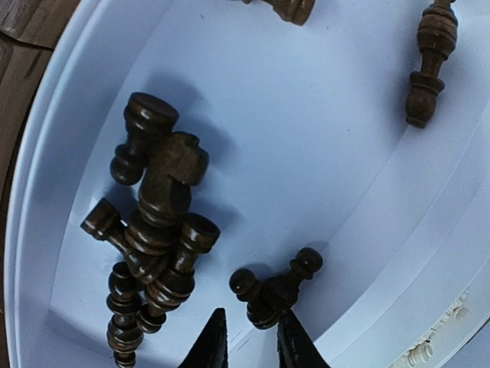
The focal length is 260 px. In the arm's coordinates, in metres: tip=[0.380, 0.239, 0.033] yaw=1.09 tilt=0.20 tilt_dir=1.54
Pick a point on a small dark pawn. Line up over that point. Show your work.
Small dark pawn: pixel (246, 285)
Going straight down, the gripper lands at: (249, 306)
Offset right in the image ≈ -0.001 m
Offset up in the image ≈ 0.011 m
Image right, in the arm's axes = (cos(yaw), sin(yaw)) = (cos(1.09), sin(1.09)) = (0.462, 0.887)
Image up, in the arm's axes = (-sin(yaw), cos(yaw)) = (-0.887, 0.462)
Move = offset right × image right + offset up × image up = -0.001 × (0.462, 0.887) + 0.011 × (-0.887, 0.462) = (-0.010, 0.004) m
Goal = tip + move = (0.380, 0.239) + (-0.010, 0.004) = (0.370, 0.243) m
Distance to move = √((-0.010)² + 0.004²) = 0.011 m
Lined up already (within 0.02 m)? 0.011 < 0.02, so yes
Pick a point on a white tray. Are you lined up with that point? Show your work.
White tray: pixel (293, 107)
Going straight down, the gripper lands at: (249, 306)
Offset right in the image ≈ 0.018 m
Offset up in the image ≈ 0.078 m
Image right, in the arm's axes = (cos(yaw), sin(yaw)) = (cos(1.09), sin(1.09)) = (0.462, 0.887)
Image up, in the arm's axes = (-sin(yaw), cos(yaw)) = (-0.887, 0.462)
Move = offset right × image right + offset up × image up = 0.018 × (0.462, 0.887) + 0.078 × (-0.887, 0.462) = (-0.061, 0.052) m
Goal = tip + move = (0.380, 0.239) + (-0.061, 0.052) = (0.319, 0.291) m
Distance to move = √((-0.061)² + 0.052²) = 0.080 m
Lined up (within 0.02 m)? 0.080 ≥ 0.02, so no
